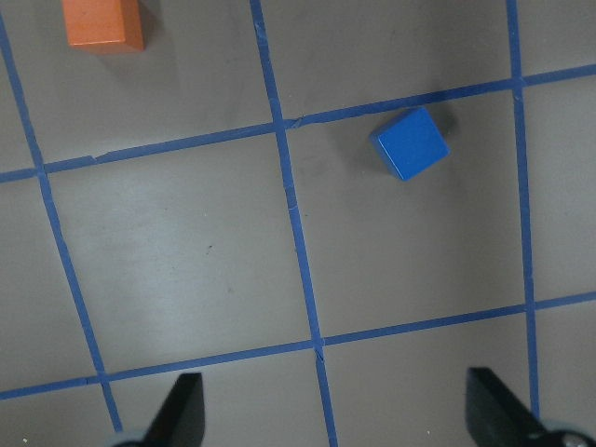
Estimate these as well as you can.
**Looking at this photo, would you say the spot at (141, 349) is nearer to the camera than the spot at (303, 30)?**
nope

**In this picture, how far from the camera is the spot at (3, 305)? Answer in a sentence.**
By my estimate, the spot at (3, 305) is 469 millimeters from the camera.

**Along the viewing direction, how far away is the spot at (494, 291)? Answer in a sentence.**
Relative to the camera, the spot at (494, 291) sits at a depth of 472 millimeters.

